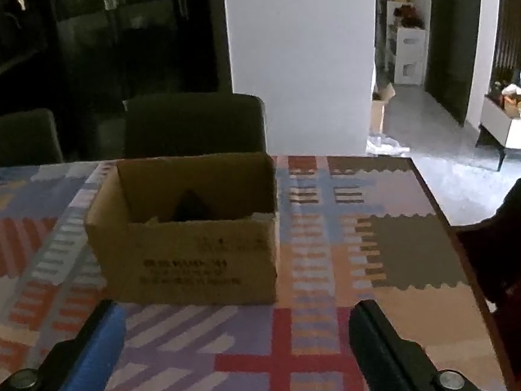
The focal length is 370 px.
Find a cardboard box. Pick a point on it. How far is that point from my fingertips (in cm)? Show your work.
Where the fingertips would meet: at (240, 305), depth ≈ 12.9 cm
Cardboard box: at (153, 259), depth ≈ 44.3 cm
Ahead = object depth - fingertip depth = 44.3 - 12.9 = 31.4 cm
Right of the fingertips ≈ -10.4 cm
Down from the fingertips ≈ 3.3 cm
Total distance = √(ahead² + right² + down²) = √(31.4² + (-10.4)² + 3.3²) = 33.2 cm
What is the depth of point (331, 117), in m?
1.564
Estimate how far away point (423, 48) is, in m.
3.070
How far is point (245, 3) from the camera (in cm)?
129.5
